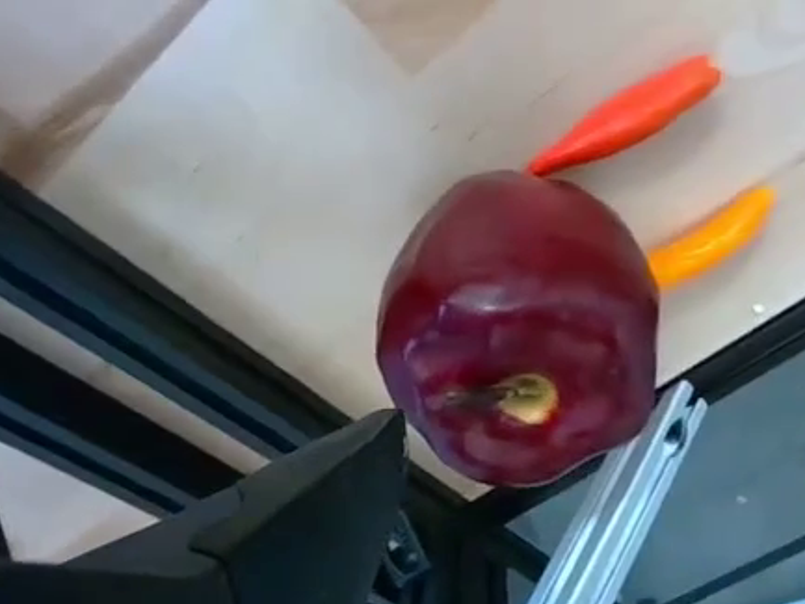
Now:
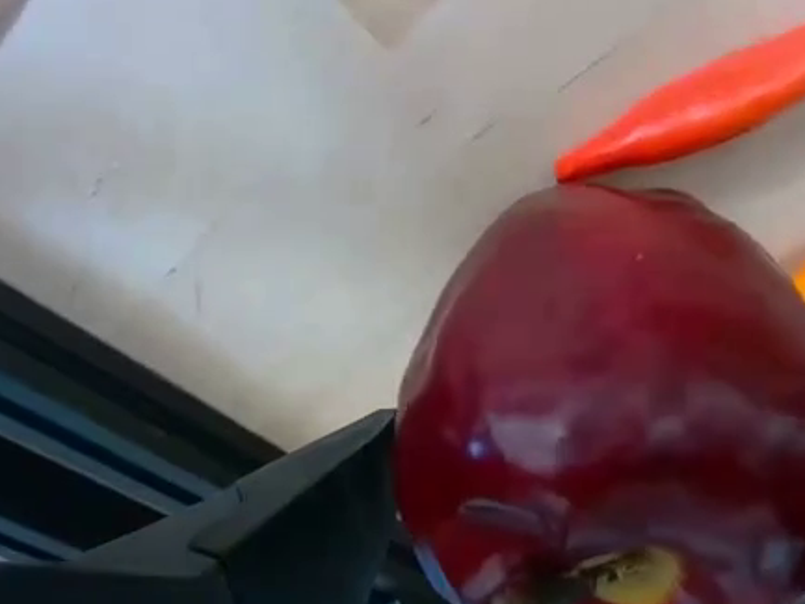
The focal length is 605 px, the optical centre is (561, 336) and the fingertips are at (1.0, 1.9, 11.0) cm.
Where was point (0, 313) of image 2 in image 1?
[110, 271]
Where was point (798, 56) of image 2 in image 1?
[676, 82]
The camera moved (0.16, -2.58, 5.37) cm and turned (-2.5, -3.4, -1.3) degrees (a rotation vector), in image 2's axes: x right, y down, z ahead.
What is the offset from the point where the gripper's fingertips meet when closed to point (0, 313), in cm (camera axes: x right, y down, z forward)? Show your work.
Match in image 1: (110, 271)
Lens distortion: small
Corrected for the turn = (110, 271) rotated by (2.5, 3.4, 1.3) degrees = (163, 238)
Parallax in x = 163 − 0 = 163 px
Pixels from centre = 163 − 561 = -398 px
Depth = (focal length × move right − pixels from centre × move ahead) ÷ parallax = (605 × 0.16 − (-398) × 5.37) ÷ 163 = (96.8 − (-2137.26)) ÷ 163 = 2234.06 ÷ 163 = 13.7 cm
Right of the camera ≈ -12.9 cm
Down from the camera ≈ -0.5 cm
Offset = (right, down, depth) − fingertips = (-12.9, -0.5, 13.7) − (1.0, 1.9, 11.0) = (-13.9, -2.4, 2.7) cm
Between the fingers? no
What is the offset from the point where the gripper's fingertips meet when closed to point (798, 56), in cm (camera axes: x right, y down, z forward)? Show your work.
Match in image 1: (676, 82)
Lens distortion: small
Corrected for the turn = (676, 82) rotated by (2.5, 3.4, 1.3) degrees = (723, 50)
Parallax in x = 723 − 798 = -75 px
Pixels from centre = 723 − 561 = 162 px
Depth = (focal length × move right − pixels from centre × move ahead) ÷ parallax = (605 × 0.16 − 162 × 5.37) ÷ (-75) = (96.8 − 869.94) ÷ (-75) = -773.14 ÷ (-75) = 10.3 cm
Right of the camera = (x − centre x) × depth ÷ focal length = (798 − 561) × 10.3 ÷ 605 = 4.0 cm
Down from the camera = (y − centre y) × depth ÷ focal length = (56 − 336) × 10.3 ÷ 605 = -4.8 cm
Offset = (right, down, depth) − fingertips = (4.0, -4.8, 10.3) − (1.0, 1.9, 11.0) = (3.0, -6.7, -0.7) cm
Between the fingers? no
